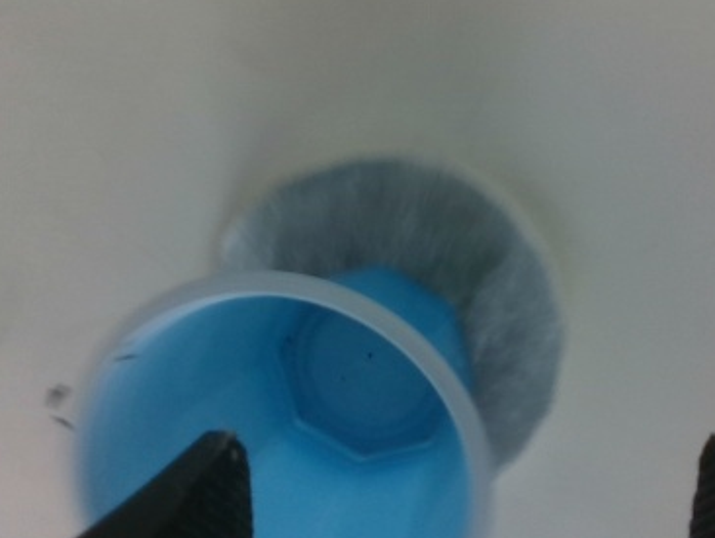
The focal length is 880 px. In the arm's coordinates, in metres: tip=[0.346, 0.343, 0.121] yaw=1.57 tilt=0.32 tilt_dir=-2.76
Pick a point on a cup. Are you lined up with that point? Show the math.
Cup: at (288, 423)
Spot straight below the gripper: (495, 383)
Offset right in the picture: about -0.050 m
Offset up in the picture: about -0.011 m
Picture right, in the arm's axes = (cos(yaw), sin(yaw)) = (cos(1.57), sin(1.57)) = (0.001, 1.000)
Picture up, in the arm's axes = (-sin(yaw), cos(yaw)) = (-1.000, 0.001)
Move = offset right * picture right + offset up * picture up = -0.050 * (0.001, 1.000) + (-0.011) * (-1.000, 0.001) = (0.011, -0.050) m
Target = tip + move = (0.346, 0.343) + (0.011, -0.050) = (0.357, 0.293) m
Distance to move = sqrt(0.011^2 + (-0.050)^2) = 0.051 m
Lined up (within 0.02 m)? 0.051 >= 0.02, so no
